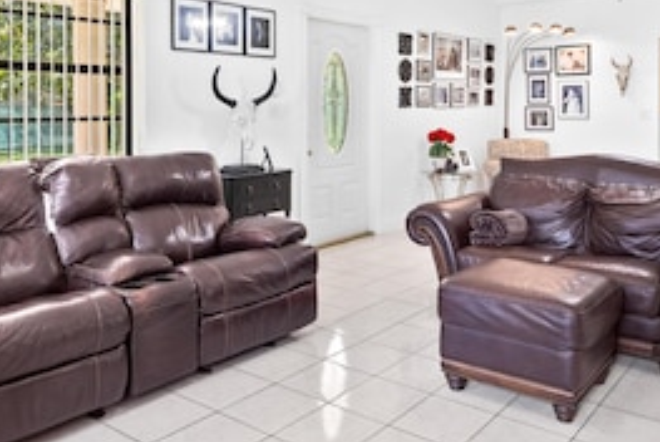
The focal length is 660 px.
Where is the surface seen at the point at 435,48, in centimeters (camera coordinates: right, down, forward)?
(116, -188, 688)

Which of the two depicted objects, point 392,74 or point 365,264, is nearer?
point 365,264

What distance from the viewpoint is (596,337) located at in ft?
9.09

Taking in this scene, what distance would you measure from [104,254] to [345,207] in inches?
119

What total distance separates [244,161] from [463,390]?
2667mm

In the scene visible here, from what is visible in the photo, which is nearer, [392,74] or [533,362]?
[533,362]

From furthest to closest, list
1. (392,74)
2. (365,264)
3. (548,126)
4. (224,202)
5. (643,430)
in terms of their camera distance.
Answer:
(548,126) → (392,74) → (365,264) → (224,202) → (643,430)

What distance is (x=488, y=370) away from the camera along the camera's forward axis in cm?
294

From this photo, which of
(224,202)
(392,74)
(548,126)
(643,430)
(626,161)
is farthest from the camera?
(548,126)

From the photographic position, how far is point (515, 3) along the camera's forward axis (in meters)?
7.63

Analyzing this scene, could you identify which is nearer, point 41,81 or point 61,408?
point 61,408

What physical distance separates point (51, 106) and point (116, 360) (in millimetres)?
1997

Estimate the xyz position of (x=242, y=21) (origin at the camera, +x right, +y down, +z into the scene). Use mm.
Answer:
(-635, -1519, 4930)

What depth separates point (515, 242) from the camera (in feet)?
12.5

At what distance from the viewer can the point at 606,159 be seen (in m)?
3.87

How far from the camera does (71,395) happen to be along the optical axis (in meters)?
2.88

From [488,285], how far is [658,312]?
88cm

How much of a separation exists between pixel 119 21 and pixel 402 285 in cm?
260

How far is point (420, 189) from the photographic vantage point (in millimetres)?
7010

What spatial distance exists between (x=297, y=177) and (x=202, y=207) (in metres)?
1.71

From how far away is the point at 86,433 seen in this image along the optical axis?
115 inches

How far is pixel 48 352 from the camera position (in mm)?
2770

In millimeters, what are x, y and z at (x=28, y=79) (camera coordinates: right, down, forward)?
(-1769, -886, 4178)
